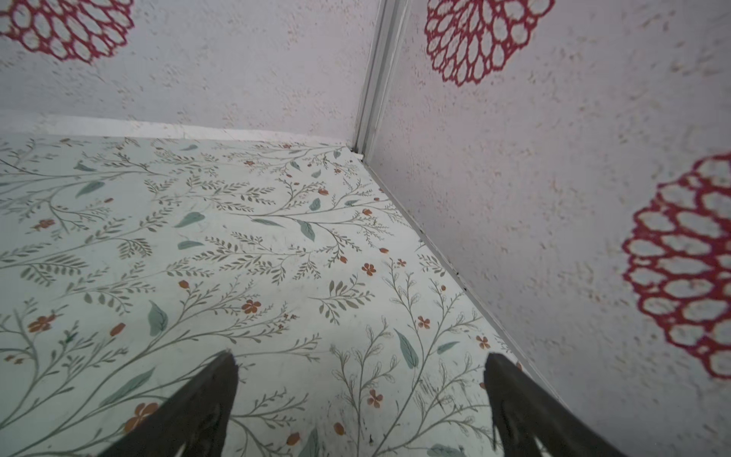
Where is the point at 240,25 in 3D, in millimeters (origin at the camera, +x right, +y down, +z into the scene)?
(-193, -292, 401)

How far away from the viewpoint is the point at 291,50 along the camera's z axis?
17.70 inches

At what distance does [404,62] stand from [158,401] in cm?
53.7

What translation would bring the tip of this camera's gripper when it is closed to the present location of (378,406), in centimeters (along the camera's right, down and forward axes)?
(1.2, 8.0, 10.1)

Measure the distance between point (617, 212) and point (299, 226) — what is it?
327 millimetres

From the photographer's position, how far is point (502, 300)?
0.340 meters

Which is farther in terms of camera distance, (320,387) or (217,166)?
(217,166)

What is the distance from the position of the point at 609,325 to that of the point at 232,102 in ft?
1.945

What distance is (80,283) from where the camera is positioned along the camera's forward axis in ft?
0.695

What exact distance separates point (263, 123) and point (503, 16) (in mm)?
415

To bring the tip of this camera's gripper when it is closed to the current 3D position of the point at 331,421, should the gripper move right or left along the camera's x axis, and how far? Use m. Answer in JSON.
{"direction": "left", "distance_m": 0.023}

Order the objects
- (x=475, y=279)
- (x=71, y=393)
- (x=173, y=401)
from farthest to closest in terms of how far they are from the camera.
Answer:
(x=475, y=279)
(x=71, y=393)
(x=173, y=401)

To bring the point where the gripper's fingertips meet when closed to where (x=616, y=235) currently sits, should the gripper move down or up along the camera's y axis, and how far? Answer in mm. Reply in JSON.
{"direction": "up", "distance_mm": 41}

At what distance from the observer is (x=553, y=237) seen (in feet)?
0.914

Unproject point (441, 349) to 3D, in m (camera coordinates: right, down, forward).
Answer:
(0.076, 0.113, 0.245)

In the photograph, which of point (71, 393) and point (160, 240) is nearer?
point (71, 393)

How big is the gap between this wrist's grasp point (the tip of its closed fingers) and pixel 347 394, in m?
0.126

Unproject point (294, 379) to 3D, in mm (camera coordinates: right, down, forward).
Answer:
(-53, 112, 197)

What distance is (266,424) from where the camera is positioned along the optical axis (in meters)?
0.172

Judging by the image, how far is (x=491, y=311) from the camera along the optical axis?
1.165 feet

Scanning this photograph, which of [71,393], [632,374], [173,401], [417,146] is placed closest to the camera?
[173,401]

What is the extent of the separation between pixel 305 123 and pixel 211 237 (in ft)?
1.091

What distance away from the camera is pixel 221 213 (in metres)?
0.312

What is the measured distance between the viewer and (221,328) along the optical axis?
212 millimetres

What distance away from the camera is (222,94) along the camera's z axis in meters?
0.444

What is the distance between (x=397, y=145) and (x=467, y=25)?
20.5 centimetres

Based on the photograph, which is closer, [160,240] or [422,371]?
[422,371]
